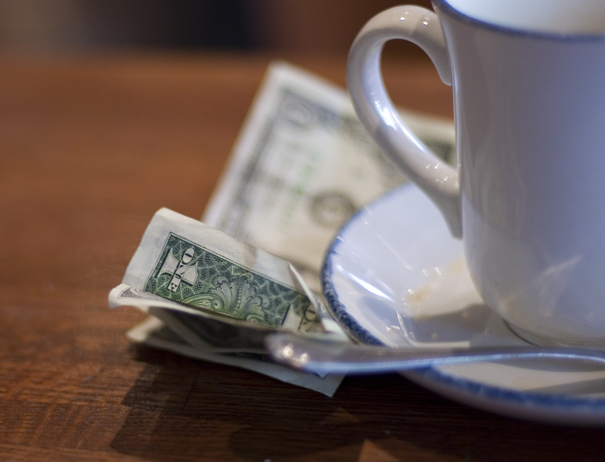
How far from the camera would you say the one dollar bill at pixel (219, 295) is (centimetres)?
25.1 cm

Which has more distance from the camera: the mug handle at pixel (385, 110) or point (230, 185)?
point (230, 185)

Could you estimate how much farther point (41, 226) is from the camera than point (163, 288) (centimetres)?
9.2 cm

Depth of point (439, 320) from the viewer (centimetres)?
26.0 cm

How far apart, point to point, are the mug handle at pixel (385, 110) and the one dollar bill at pixel (219, 295) (centimetres)?
7.4 cm

